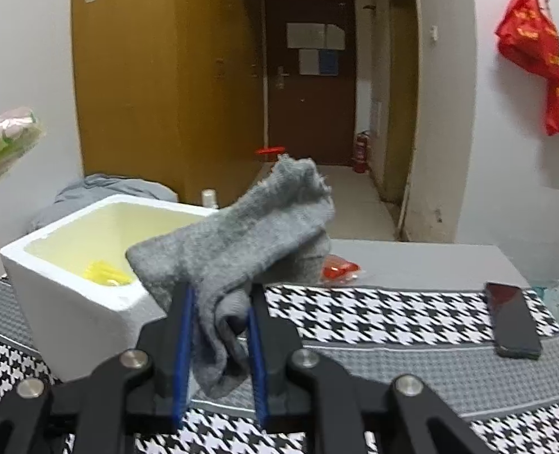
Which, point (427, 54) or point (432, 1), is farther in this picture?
point (427, 54)

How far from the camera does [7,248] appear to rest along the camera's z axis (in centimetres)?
24.8

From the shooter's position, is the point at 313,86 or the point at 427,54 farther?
the point at 313,86

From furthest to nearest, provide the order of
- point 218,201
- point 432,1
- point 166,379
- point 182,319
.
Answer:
1. point 218,201
2. point 432,1
3. point 182,319
4. point 166,379

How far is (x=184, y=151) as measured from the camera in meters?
1.535

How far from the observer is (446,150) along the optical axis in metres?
1.524

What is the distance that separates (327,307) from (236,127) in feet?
7.422

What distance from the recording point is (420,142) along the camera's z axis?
1.942 metres

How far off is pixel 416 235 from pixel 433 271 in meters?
1.549

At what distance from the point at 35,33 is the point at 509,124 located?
208.5cm

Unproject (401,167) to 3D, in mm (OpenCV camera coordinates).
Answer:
(1048, -484, 2770)

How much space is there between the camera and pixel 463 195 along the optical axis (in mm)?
1341

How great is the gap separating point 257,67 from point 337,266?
3200 millimetres

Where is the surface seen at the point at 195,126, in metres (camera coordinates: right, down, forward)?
(-0.419, -0.512, 1.657)

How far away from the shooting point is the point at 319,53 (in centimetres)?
348.9

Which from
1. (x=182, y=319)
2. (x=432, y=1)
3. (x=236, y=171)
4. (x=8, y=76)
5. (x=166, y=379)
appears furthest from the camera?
(x=236, y=171)

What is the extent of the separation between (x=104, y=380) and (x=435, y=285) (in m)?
0.540

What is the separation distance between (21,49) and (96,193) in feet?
2.546

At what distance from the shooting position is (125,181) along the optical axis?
1.531 m

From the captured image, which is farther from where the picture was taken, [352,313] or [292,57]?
[292,57]

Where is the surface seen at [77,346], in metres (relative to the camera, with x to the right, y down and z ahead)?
(-0.157, 0.100, 0.231)

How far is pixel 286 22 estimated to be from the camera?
3.378 metres

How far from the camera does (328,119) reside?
3.800 metres
